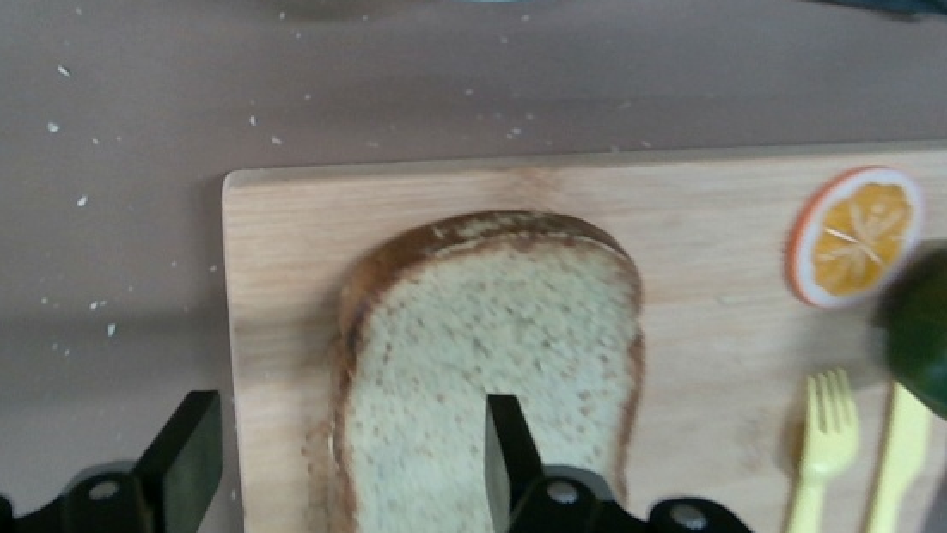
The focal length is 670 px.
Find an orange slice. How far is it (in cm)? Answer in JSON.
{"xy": [856, 231], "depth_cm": 25.0}
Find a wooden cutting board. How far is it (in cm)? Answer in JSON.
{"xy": [703, 219], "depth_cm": 23.7}
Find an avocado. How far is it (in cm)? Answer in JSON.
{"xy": [915, 305], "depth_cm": 24.9}
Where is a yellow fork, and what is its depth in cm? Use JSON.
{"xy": [830, 447], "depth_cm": 27.8}
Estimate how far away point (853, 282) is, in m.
0.259
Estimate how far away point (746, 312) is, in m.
0.256
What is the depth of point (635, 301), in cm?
22.7
